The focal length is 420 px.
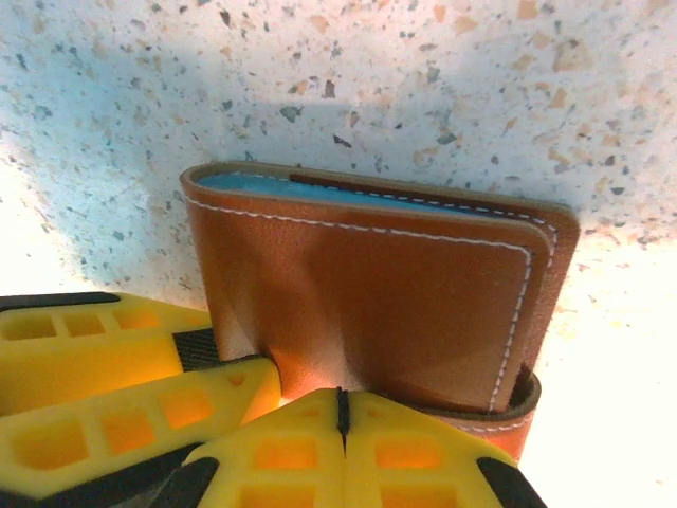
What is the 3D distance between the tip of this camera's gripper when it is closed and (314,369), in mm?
12

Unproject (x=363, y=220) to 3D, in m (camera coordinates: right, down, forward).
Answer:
(0.004, -0.007, 0.073)

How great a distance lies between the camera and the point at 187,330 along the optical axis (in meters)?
0.109

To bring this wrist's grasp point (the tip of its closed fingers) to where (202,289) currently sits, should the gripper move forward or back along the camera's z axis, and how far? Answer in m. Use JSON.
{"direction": "forward", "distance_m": 0.030}

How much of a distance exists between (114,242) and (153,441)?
0.235 feet

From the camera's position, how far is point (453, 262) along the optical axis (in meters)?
0.072

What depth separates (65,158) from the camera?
113 millimetres

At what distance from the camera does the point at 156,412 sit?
8.1 cm

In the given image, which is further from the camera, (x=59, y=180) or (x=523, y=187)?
(x=59, y=180)

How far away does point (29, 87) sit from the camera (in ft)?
0.342

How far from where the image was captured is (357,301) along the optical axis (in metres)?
0.082

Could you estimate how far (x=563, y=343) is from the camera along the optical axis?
9.2cm

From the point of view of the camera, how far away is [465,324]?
77mm

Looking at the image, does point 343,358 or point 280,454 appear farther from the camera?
point 343,358

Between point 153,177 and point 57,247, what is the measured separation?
5.7 cm

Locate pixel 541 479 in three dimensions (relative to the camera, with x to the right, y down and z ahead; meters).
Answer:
(0.058, 0.064, 0.118)

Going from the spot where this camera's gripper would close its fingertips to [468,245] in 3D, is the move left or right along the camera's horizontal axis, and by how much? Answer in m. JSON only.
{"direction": "right", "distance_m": 0.020}

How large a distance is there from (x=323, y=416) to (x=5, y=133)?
11.8 cm

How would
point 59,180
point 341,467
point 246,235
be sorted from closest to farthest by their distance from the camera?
1. point 341,467
2. point 246,235
3. point 59,180

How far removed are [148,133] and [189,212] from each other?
2.8cm

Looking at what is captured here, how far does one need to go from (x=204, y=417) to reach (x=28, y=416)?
0.031 metres

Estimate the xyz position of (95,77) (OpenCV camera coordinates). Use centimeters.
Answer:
(-5.7, -4.2, 9.6)

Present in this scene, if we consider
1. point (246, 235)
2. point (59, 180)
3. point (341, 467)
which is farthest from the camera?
point (59, 180)

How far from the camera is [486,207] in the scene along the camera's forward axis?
79mm

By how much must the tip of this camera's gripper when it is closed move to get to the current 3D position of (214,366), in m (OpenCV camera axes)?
(-0.031, -0.009, 0.005)

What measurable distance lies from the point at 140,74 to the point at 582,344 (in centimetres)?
11.5

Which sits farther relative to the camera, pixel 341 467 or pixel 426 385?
pixel 426 385
